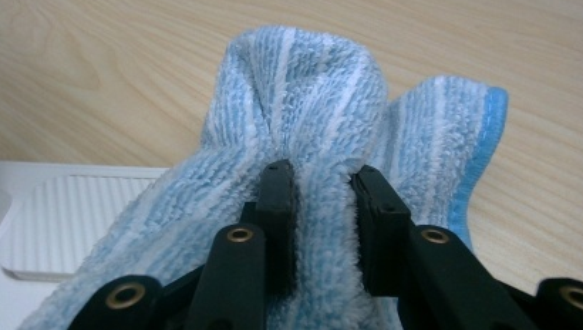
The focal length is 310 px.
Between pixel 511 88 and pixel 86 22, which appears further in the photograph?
pixel 86 22

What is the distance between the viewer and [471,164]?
0.330 ft

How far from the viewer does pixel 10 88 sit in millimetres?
178

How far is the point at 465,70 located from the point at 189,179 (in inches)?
6.83

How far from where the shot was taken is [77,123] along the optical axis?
0.163 m

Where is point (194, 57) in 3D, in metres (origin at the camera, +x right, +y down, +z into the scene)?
(-0.061, -0.067, 0.193)

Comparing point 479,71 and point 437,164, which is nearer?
point 437,164

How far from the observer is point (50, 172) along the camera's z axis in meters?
0.145

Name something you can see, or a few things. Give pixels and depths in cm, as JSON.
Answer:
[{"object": "cloth", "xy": [317, 103], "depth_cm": 10.0}]

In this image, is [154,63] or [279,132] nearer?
[279,132]

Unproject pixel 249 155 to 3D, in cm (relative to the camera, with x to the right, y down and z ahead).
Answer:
(-1.4, -0.3, 10.3)

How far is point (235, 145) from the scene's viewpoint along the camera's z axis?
0.107m

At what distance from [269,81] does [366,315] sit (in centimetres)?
7.6

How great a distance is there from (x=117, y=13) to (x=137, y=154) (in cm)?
13.6

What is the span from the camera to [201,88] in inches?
6.98

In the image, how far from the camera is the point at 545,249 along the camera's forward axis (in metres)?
0.124

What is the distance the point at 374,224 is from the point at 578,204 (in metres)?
0.122

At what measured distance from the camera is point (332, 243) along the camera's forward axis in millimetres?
81
